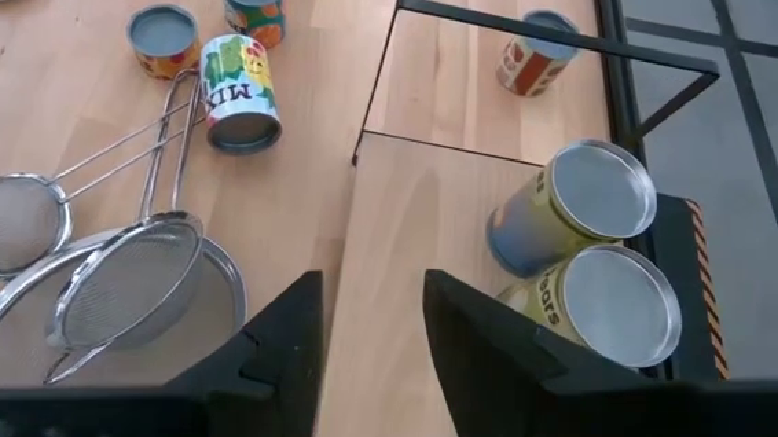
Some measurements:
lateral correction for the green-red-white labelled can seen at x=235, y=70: left
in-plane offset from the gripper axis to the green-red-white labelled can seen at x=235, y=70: 10 cm to the left and 4 cm up
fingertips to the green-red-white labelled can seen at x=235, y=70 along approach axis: 30 cm
